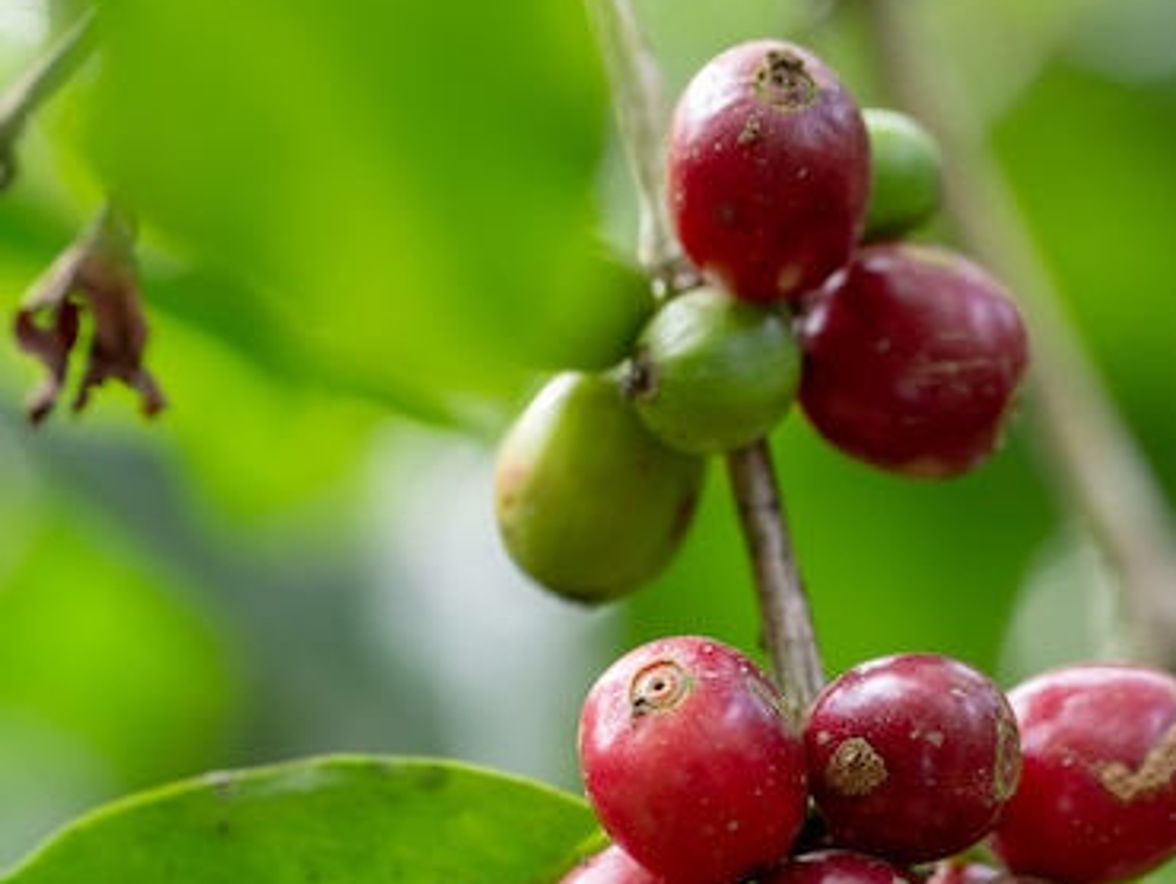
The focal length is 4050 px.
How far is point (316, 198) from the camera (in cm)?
21.0
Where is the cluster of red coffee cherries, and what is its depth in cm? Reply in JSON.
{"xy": [882, 831], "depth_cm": 23.2}
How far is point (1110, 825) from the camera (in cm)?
24.6
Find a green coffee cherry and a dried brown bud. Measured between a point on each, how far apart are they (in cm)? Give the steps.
Green coffee cherry: at (589, 491), depth ≈ 26.3 cm
Dried brown bud: at (103, 306), depth ≈ 25.9 cm
Offset in the image plane ≈ 3.3 cm
Depth offset = 26.3 − 25.9 = 0.4 cm
Total distance = √(offset in the image plane² + depth offset²) = √(3.3² + 0.4²) = 3.3 cm
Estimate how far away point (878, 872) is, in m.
0.23
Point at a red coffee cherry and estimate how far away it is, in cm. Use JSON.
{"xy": [767, 170], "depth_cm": 24.5}
